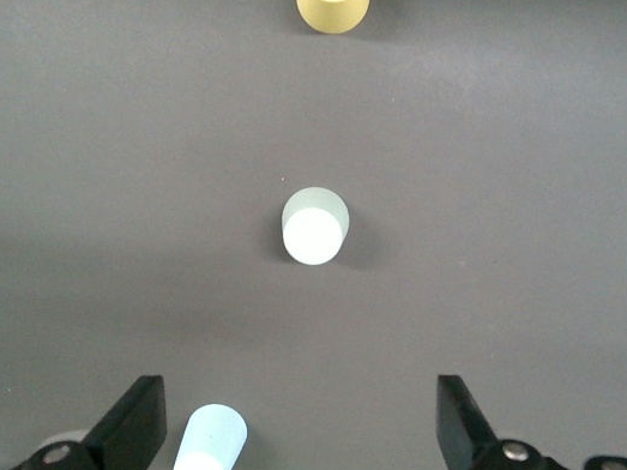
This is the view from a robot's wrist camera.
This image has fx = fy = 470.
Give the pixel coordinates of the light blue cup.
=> [211, 451]
